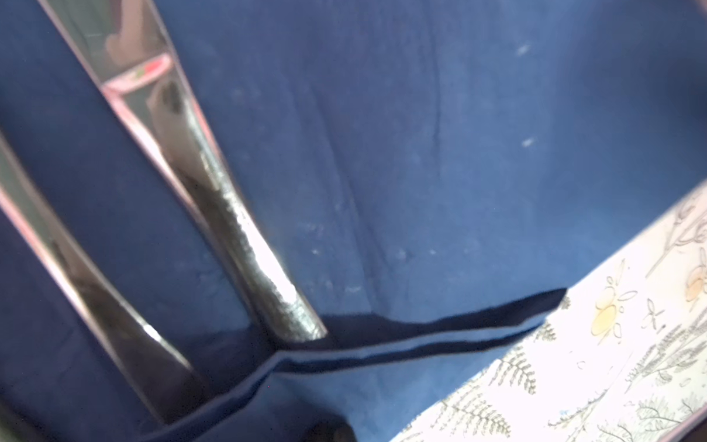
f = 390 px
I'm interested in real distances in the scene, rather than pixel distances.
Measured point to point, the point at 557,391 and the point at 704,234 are 8.3 cm apart.
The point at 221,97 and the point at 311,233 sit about 2.9 cm from each other.
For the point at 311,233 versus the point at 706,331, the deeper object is the point at 706,331.
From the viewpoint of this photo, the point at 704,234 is 16.2 cm away.
